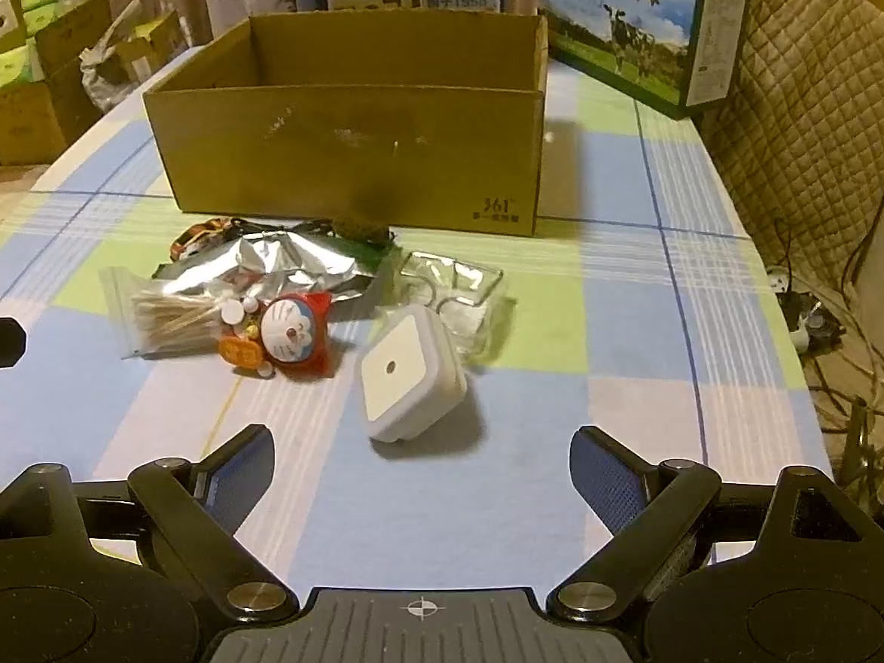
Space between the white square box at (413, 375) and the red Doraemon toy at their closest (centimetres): 3
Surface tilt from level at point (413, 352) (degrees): 42
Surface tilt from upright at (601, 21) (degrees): 1
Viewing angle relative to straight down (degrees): 43
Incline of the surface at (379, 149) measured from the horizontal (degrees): 89
